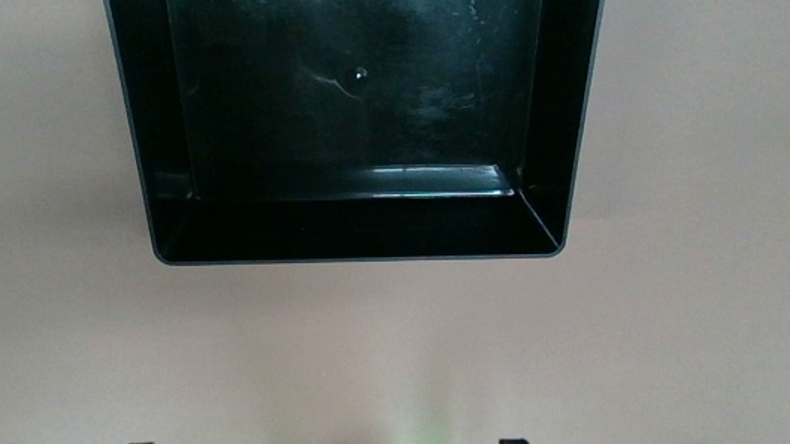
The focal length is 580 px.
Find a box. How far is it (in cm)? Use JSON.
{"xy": [354, 85], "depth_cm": 49.0}
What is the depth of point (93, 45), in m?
0.472
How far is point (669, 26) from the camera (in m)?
0.468
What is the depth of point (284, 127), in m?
0.506
